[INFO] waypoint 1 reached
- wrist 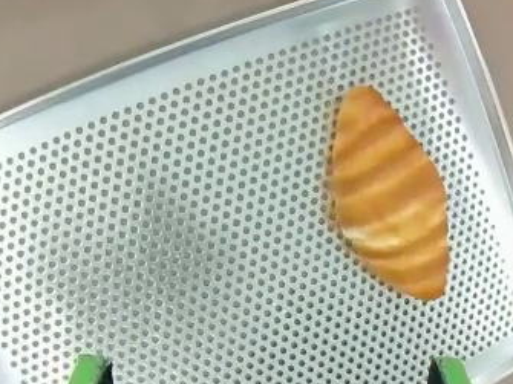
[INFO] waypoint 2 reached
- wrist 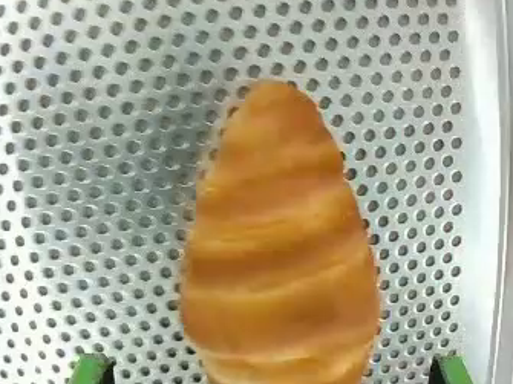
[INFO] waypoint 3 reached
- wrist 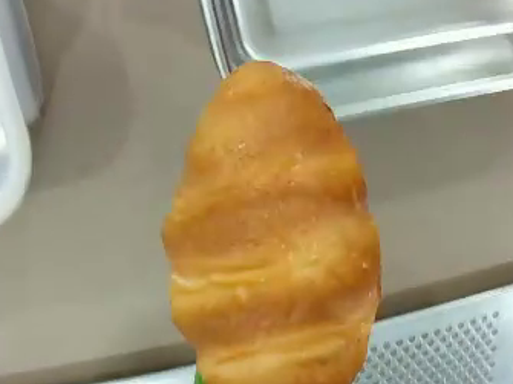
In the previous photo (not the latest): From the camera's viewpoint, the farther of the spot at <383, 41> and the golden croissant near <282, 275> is the spot at <383, 41>.
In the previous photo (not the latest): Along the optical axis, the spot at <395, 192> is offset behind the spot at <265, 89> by 34 millimetres.
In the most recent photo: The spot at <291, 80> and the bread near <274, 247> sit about 33 millimetres from each other.
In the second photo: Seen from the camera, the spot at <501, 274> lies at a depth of 224 millimetres.
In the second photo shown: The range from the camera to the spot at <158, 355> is 215 millimetres.
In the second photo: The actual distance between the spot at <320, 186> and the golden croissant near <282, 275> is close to 30 millimetres.
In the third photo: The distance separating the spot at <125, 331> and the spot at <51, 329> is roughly 42 millimetres.
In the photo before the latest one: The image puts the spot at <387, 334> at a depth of 227 millimetres.
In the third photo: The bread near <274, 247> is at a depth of 106 millimetres.
